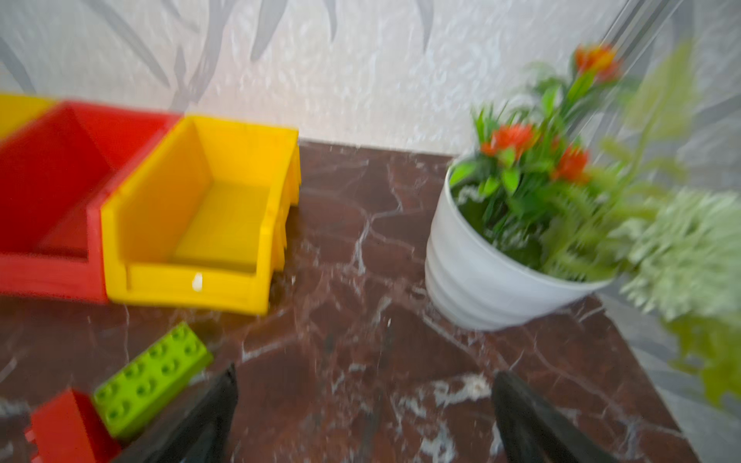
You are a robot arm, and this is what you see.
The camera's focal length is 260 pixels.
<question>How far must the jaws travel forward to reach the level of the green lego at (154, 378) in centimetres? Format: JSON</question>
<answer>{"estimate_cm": 6.0}</answer>
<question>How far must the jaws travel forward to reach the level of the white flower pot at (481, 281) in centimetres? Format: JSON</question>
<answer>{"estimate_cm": 8.8}</answer>
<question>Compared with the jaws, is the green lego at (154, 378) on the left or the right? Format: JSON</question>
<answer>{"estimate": "left"}</answer>
